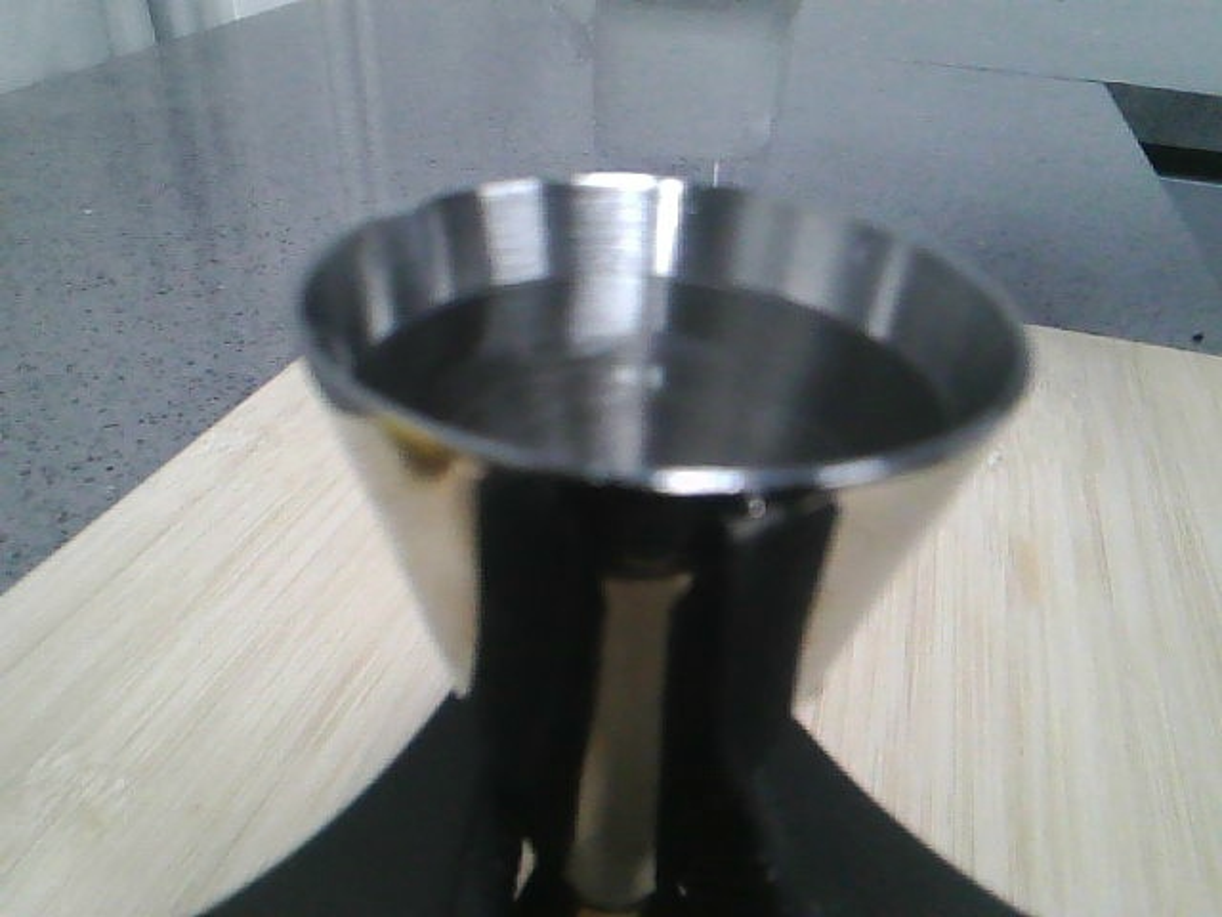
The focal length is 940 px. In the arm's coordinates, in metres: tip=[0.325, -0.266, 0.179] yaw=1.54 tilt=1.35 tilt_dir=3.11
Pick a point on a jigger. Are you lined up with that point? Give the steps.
Jigger: pixel (655, 419)
Going straight down, the gripper lands: below the image
Offset right in the image: about 0.005 m
Offset up in the image: about 0.012 m
Image right, in the arm's axes = (cos(yaw), sin(yaw)) = (cos(1.54), sin(1.54)) = (0.031, 1.000)
Image up, in the arm's axes = (-sin(yaw), cos(yaw)) = (-1.000, 0.031)
Move = offset right * image right + offset up * image up = 0.005 * (0.031, 1.000) + 0.012 * (-1.000, 0.031) = (-0.012, 0.005) m
Target = tip + move = (0.325, -0.266) + (-0.012, 0.005) = (0.313, -0.261) m
Length of the move = sqrt((-0.012)^2 + 0.005^2) = 0.013 m
Lined up (within 0.02 m)? 0.013 < 0.02, so yes
